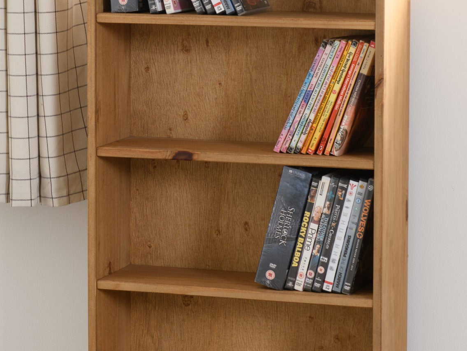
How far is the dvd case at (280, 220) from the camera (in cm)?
353.4
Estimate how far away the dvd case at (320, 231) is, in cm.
351.0
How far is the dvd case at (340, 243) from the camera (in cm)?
350.2
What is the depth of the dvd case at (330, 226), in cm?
350.8
